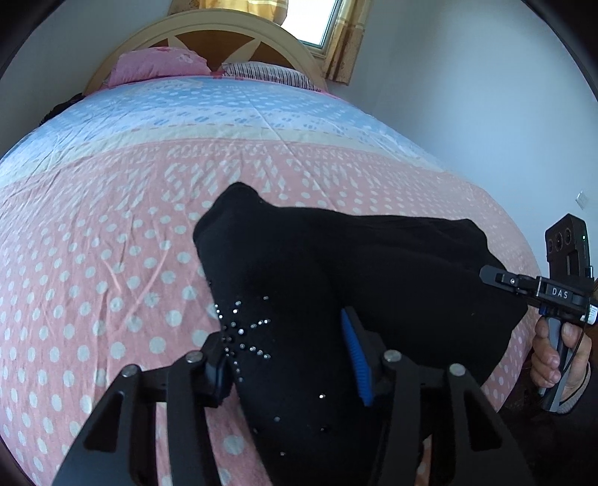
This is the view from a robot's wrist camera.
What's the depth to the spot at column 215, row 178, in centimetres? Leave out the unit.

21.8

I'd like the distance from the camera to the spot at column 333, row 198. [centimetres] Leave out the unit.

23.8

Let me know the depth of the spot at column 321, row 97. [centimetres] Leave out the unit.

100.5

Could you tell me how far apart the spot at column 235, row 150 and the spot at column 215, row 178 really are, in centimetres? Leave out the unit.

7.9

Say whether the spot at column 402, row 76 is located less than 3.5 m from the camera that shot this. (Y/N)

Y

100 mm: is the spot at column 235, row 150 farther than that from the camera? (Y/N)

Y

